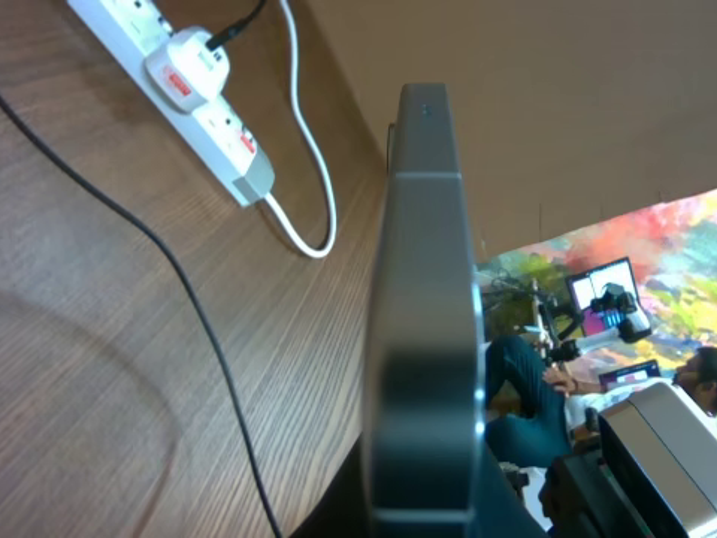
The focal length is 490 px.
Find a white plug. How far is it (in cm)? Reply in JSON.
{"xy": [188, 67], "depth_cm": 36.2}
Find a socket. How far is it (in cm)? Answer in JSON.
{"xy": [132, 30], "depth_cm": 36.1}
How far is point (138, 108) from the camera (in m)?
0.377
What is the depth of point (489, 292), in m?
2.675
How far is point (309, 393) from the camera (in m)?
0.487
